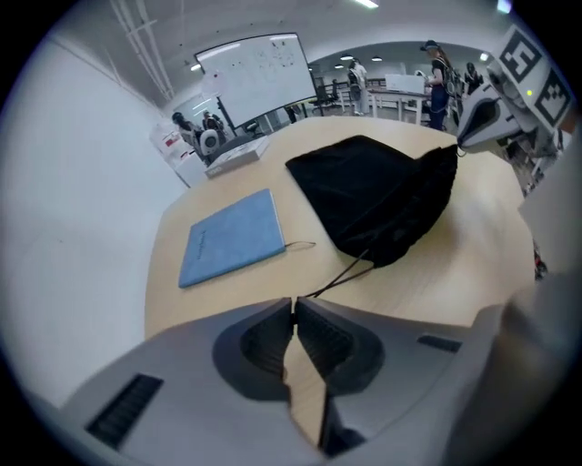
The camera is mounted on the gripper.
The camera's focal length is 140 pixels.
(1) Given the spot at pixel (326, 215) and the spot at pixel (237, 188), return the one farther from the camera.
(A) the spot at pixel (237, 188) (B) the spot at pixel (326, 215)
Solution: (A)
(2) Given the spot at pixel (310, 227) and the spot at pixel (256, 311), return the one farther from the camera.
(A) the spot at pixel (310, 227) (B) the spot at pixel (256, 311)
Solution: (A)
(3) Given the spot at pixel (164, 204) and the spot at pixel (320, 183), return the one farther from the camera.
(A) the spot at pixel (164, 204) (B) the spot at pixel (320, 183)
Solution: (A)
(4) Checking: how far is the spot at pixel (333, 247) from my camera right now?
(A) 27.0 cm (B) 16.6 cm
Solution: (B)
